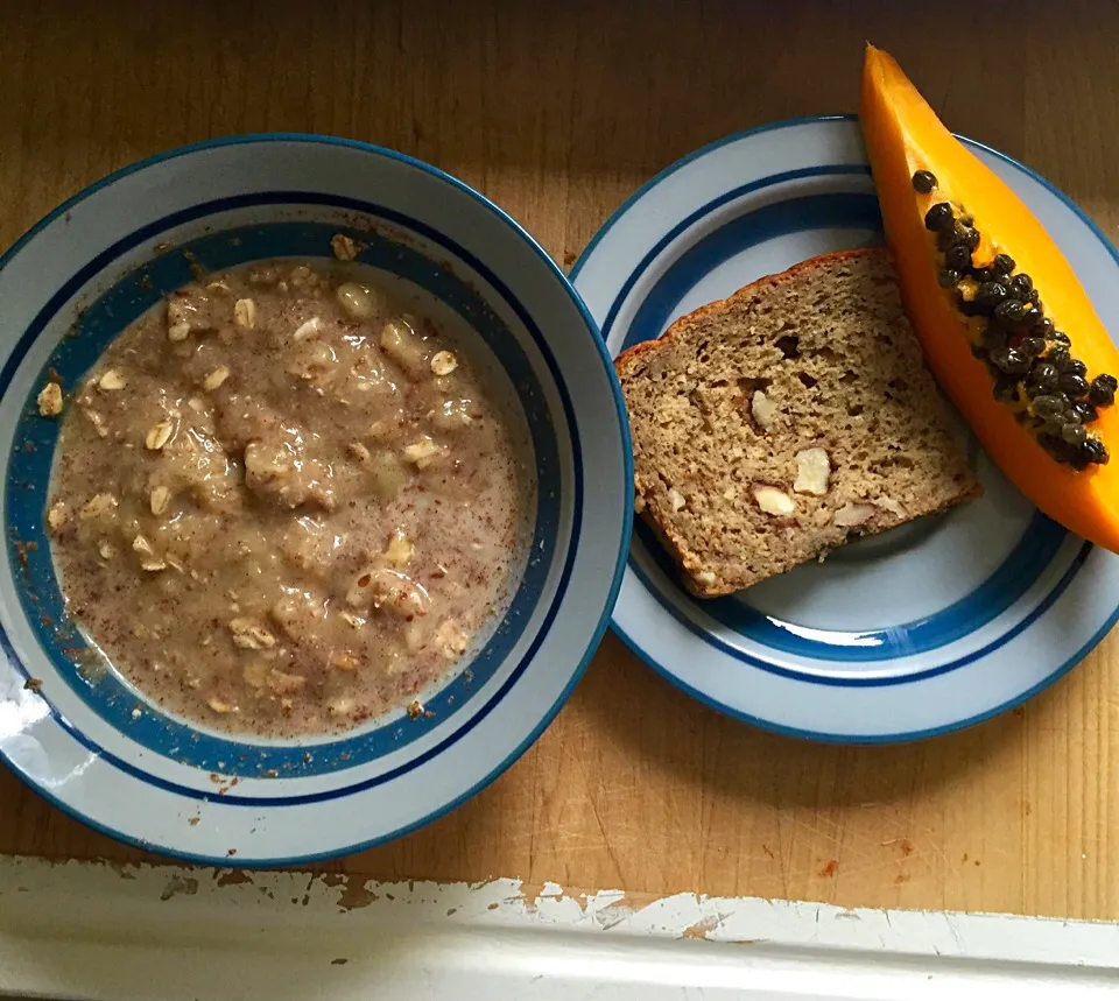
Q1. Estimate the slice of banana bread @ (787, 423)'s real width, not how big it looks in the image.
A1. 4 inches.

